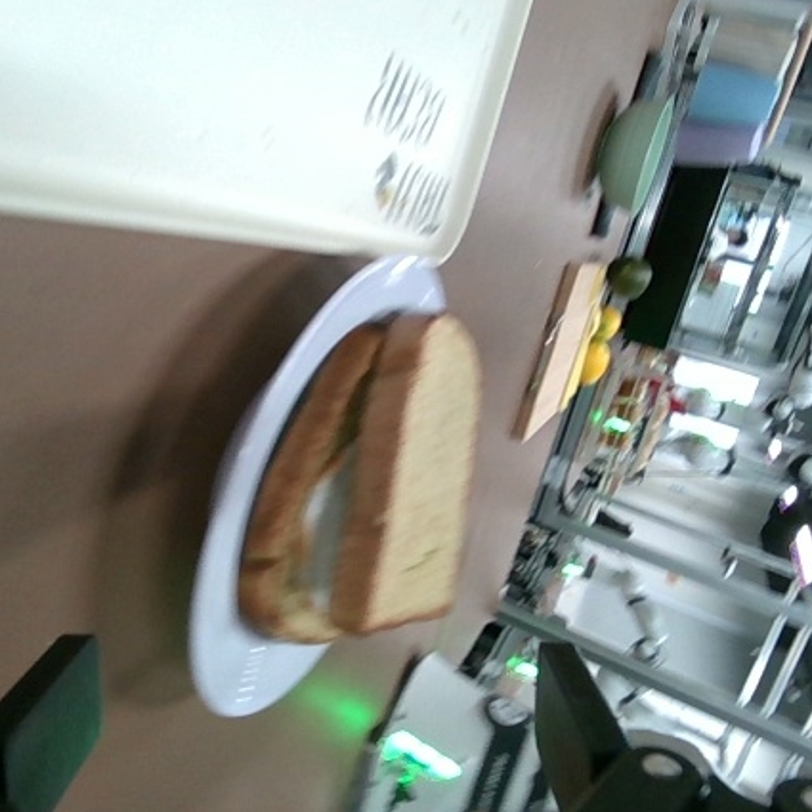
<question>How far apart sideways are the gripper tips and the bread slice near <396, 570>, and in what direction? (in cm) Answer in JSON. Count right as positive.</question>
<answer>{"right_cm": 2.2}</answer>
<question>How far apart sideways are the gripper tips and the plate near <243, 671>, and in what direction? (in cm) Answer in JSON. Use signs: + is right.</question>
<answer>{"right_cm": -4.4}</answer>
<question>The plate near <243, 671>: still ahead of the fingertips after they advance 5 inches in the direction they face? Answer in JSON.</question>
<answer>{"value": true}</answer>
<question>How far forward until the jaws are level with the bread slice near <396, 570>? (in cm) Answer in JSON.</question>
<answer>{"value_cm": 14.4}</answer>
